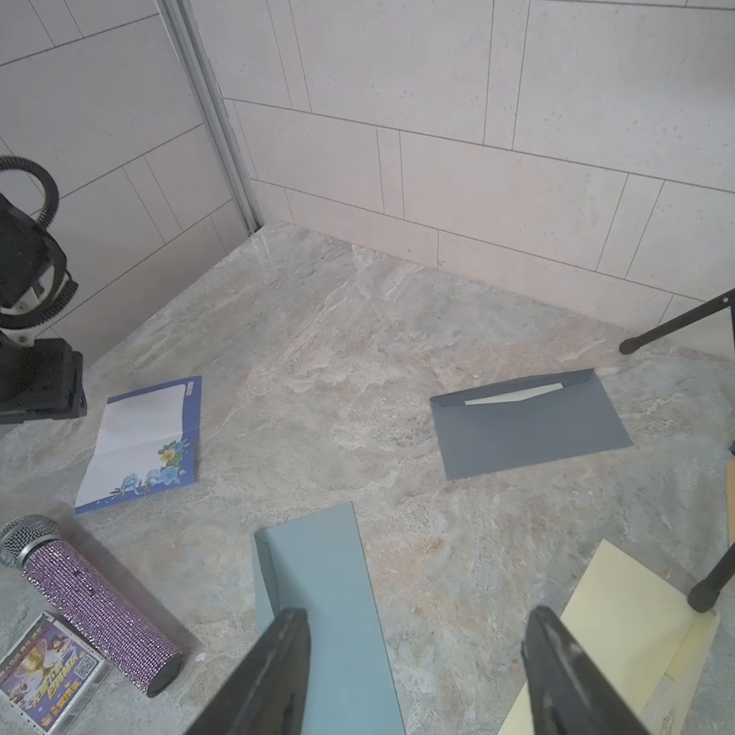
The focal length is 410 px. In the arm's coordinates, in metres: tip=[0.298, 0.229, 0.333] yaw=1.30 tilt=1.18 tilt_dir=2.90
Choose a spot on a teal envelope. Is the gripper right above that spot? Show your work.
Teal envelope: pixel (328, 610)
Going straight down, the gripper lands at: (443, 730)
Error right in the image ≈ -0.108 m
Error up in the image ≈ 0.085 m
Image right, in the arm's axes = (cos(yaw), sin(yaw)) = (cos(1.30), sin(1.30)) = (0.267, 0.964)
Image up, in the arm's axes = (-sin(yaw), cos(yaw)) = (-0.964, 0.267)
Move = error right × image right + error up × image up = -0.108 × (0.267, 0.964) + 0.085 × (-0.964, 0.267) = (-0.111, -0.081) m
Target = tip + move = (0.298, 0.229) + (-0.111, -0.081) = (0.187, 0.148) m
Distance to move = √((-0.111)² + (-0.081)²) = 0.137 m
Lined up (within 0.02 m)? 0.137 ≥ 0.02, so no
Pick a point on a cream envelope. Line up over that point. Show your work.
Cream envelope: pixel (625, 623)
Going straight down, the gripper lands at: (443, 730)
Error right in the image ≈ 0.169 m
Error up in the image ≈ 0.074 m
Image right, in the arm's axes = (cos(yaw), sin(yaw)) = (cos(1.30), sin(1.30)) = (0.267, 0.964)
Image up, in the arm's axes = (-sin(yaw), cos(yaw)) = (-0.964, 0.267)
Move = error right × image right + error up × image up = 0.169 × (0.267, 0.964) + 0.074 × (-0.964, 0.267) = (-0.026, 0.183) m
Target = tip + move = (0.298, 0.229) + (-0.026, 0.183) = (0.272, 0.412) m
Distance to move = √((-0.026)² + 0.183²) = 0.185 m
Already lined up (within 0.02 m)? 0.185 ≥ 0.02, so no
